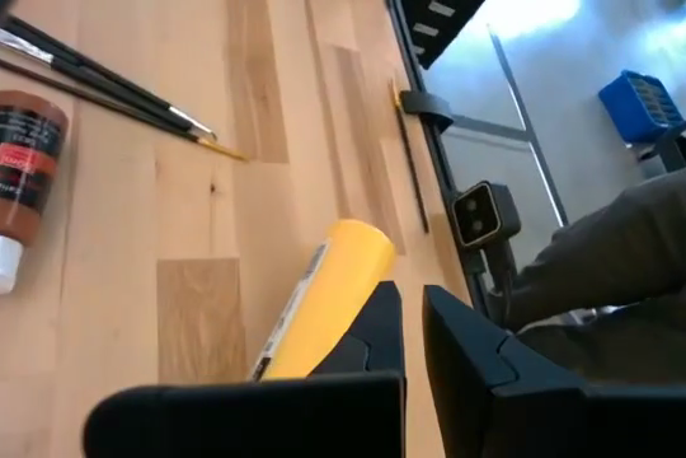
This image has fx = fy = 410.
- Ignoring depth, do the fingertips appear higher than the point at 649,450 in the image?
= yes
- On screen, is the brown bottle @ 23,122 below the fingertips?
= no
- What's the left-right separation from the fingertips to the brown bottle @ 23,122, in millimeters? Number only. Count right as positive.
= -191
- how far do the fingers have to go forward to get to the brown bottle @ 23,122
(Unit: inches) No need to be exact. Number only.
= 4
